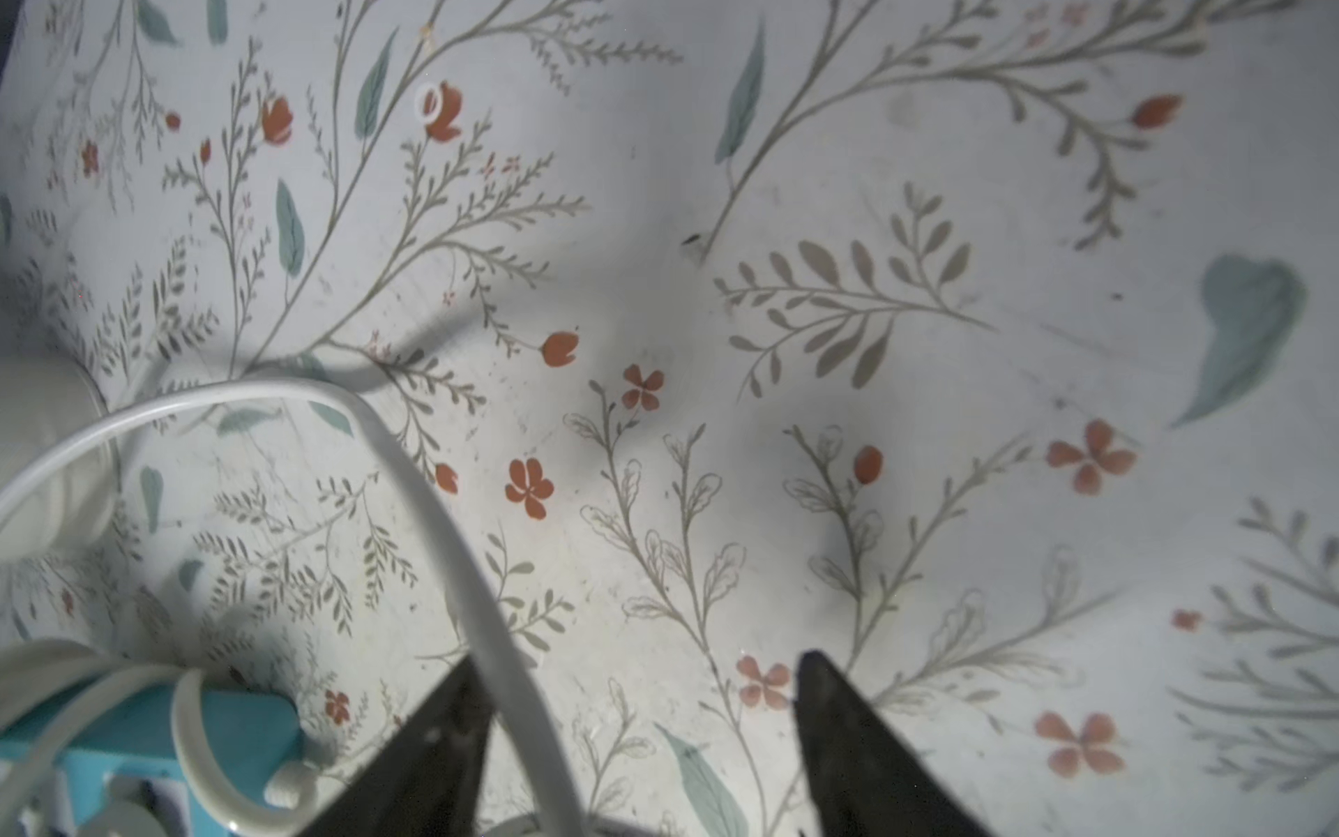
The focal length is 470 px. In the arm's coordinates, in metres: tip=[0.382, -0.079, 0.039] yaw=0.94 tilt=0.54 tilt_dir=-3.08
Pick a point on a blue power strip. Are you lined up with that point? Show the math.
Blue power strip: at (123, 748)
Where the gripper would land: (692, 613)
Offset right in the image ≈ -0.195 m
Offset up in the image ≈ -0.064 m
Image right, in the arm's axes = (cos(yaw), sin(yaw)) = (cos(0.94), sin(0.94)) = (0.590, 0.808)
Image up, in the arm's axes = (-sin(yaw), cos(yaw)) = (-0.808, 0.590)
Move = offset right · image right + offset up · image up = -0.195 · (0.590, 0.808) + (-0.064) · (-0.808, 0.590) = (-0.063, -0.195) m
New position = tip + move = (0.382, -0.079) + (-0.063, -0.195) = (0.319, -0.274) m
Length of the move = √((-0.063)² + (-0.195)²) = 0.205 m
Lined up (within 0.02 m)? 0.205 ≥ 0.02, so no
